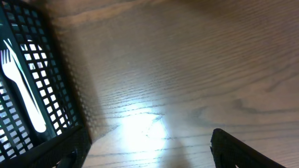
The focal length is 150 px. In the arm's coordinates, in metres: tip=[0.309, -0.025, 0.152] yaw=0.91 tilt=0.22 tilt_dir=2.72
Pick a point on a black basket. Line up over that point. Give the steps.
Black basket: pixel (28, 79)
Going straight down, the gripper lands at: (153, 83)
Gap right in the image ≈ -0.145 m
Gap up in the image ≈ 0.020 m
Image right, in the arm's axes = (cos(yaw), sin(yaw)) = (cos(0.91), sin(0.91)) = (0.614, 0.790)
Image up, in the arm's axes = (-sin(yaw), cos(yaw)) = (-0.790, 0.614)
Move = gap right * image right + gap up * image up = -0.145 * (0.614, 0.790) + 0.020 * (-0.790, 0.614) = (-0.105, -0.102) m
Goal = tip + move = (0.309, -0.025) + (-0.105, -0.102) = (0.204, -0.127) m
Length of the move = sqrt((-0.105)^2 + (-0.102)^2) = 0.146 m
Lined up to begin with (within 0.02 m)? 0.146 >= 0.02, so no
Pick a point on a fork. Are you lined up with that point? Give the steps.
Fork: pixel (21, 88)
Going straight down, the gripper lands at: (153, 83)
Gap right in the image ≈ -0.236 m
Gap up in the image ≈ -0.015 m
Image right, in the arm's axes = (cos(yaw), sin(yaw)) = (cos(0.91), sin(0.91)) = (0.614, 0.790)
Image up, in the arm's axes = (-sin(yaw), cos(yaw)) = (-0.790, 0.614)
Move = gap right * image right + gap up * image up = -0.236 * (0.614, 0.790) + (-0.015) * (-0.790, 0.614) = (-0.133, -0.196) m
Goal = tip + move = (0.309, -0.025) + (-0.133, -0.196) = (0.176, -0.221) m
Length of the move = sqrt((-0.133)^2 + (-0.196)^2) = 0.237 m
Lined up (within 0.02 m)? 0.237 >= 0.02, so no
